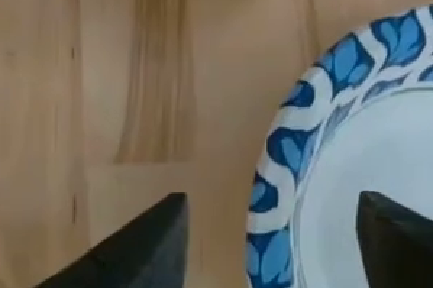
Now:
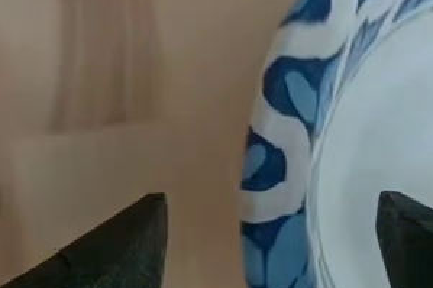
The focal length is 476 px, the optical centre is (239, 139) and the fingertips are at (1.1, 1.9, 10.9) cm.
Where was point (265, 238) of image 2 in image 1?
[261, 244]
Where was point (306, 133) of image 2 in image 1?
[292, 177]
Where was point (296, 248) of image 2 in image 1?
[281, 252]
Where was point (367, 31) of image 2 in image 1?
[340, 111]
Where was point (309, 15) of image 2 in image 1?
[300, 101]
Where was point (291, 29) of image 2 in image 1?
[288, 110]
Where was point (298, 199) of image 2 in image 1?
[285, 219]
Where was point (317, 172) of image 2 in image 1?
[300, 204]
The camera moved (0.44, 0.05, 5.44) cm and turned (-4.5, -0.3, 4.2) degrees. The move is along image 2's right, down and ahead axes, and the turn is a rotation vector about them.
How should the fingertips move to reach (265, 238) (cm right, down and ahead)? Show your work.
In image 1: (261, 244)
Lens distortion: small
Corrected for the turn = (261, 244) rotated by (4.5, 0.3, -4.2) degrees = (269, 203)
Shift in y = 203 - 238 = -35 px
Pixels from centre = 203 - 139 = 64 px
Depth = (focal length · move down - pixels from centre · move ahead) / shift = (476 · 0.05 - 64 · 5.44) / (-35) = (23.8 - 348.16) / (-35) = -324.36 / (-35) = 9.3 cm
Right of the camera = (x - centre x) · depth / focal length = (265 - 239) · 9.3 / 476 = 0.5 cm
Down from the camera = (y - centre y) · depth / focal length = (238 - 139) · 9.3 / 476 = 1.9 cm
From the fingertips = (right, down, depth) - fingertips = (0.5, 1.9, 9.3) - (1.1, 1.9, 10.9) = (-0.6, 0.0, -1.6) cm
Between the fingers? yes
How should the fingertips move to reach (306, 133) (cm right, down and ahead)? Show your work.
In image 1: (292, 177)
Lens distortion: small
Corrected for the turn = (292, 177) rotated by (4.5, 0.3, -4.2) degrees = (296, 136)
Shift in x = 296 - 306 = -10 px
Pixels from centre = 296 - 239 = 57 px
Depth = (focal length · move right - pixels from centre · move ahead) / shift = (476 · 0.44 - 57 · 5.44) / (-10) = (209.44 - 310.08) / (-10) = -100.64 / (-10) = 10.1 cm
Right of the camera = (x - centre x) · depth / focal length = (306 - 239) · 10.1 / 476 = 1.4 cm
Down from the camera = (y - centre y) · depth / focal length = (133 - 139) · 10.1 / 476 = -0.1 cm
From the fingertips = (right, down, depth) - fingertips = (1.4, -0.1, 10.1) - (1.1, 1.9, 10.9) = (0.3, -2.0, -0.8) cm
Between the fingers? no
